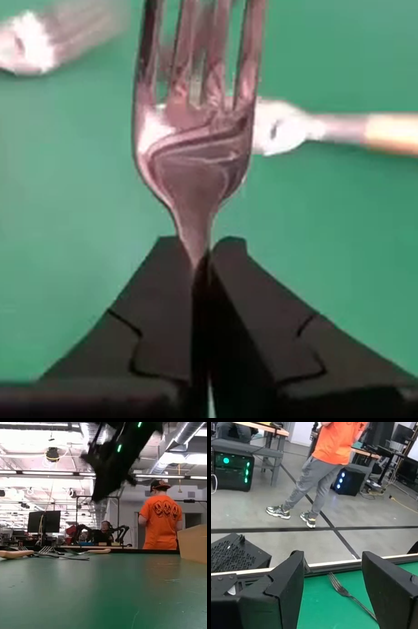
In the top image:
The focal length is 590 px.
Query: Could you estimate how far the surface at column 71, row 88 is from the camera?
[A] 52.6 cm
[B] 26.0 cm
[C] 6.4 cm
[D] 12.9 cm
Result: [B]
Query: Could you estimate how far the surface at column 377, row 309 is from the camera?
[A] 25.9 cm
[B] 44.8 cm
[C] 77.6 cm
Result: [A]
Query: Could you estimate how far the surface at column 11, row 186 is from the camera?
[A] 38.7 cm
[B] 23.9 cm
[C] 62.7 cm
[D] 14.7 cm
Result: [B]
